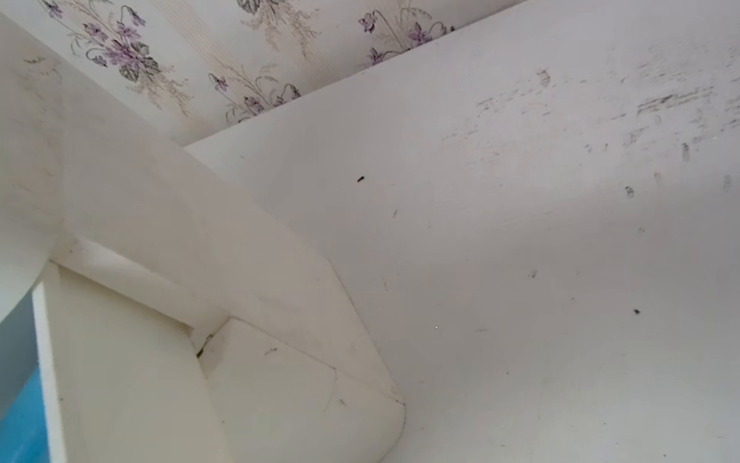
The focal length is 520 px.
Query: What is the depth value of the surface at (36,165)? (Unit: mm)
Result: Around 218mm.
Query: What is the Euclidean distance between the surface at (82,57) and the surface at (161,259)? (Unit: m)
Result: My estimate is 0.568m.
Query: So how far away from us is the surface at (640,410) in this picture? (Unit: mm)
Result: I'd estimate 263mm.
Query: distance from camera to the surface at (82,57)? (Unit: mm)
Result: Estimated at 696mm.
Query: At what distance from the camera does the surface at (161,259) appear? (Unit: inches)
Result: 9.3in, roughly.
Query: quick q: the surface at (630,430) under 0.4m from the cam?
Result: Yes.
